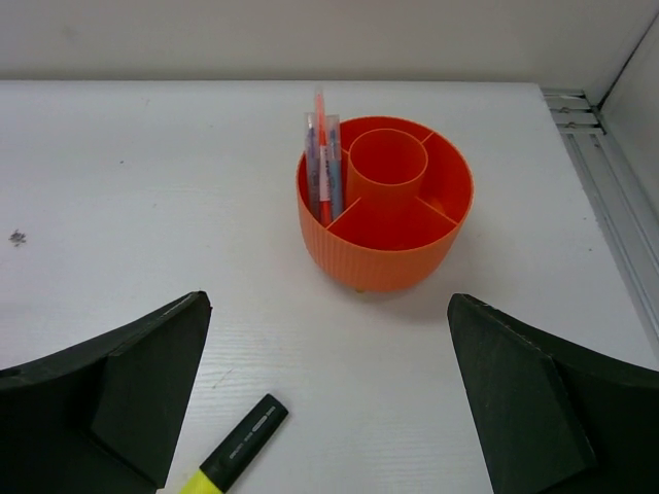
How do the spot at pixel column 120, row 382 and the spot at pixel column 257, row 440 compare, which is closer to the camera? The spot at pixel column 120, row 382
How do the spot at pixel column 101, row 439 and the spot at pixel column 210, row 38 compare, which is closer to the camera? The spot at pixel column 101, row 439
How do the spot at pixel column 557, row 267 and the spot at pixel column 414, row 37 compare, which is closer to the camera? The spot at pixel column 557, row 267
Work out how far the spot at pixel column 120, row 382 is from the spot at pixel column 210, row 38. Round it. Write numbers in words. Twenty-one inches
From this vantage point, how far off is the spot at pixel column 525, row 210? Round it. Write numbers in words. Seventeen inches
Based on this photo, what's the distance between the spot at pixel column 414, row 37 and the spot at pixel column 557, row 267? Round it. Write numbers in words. Thirteen inches
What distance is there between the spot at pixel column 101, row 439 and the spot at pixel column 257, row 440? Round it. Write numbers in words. Ten inches
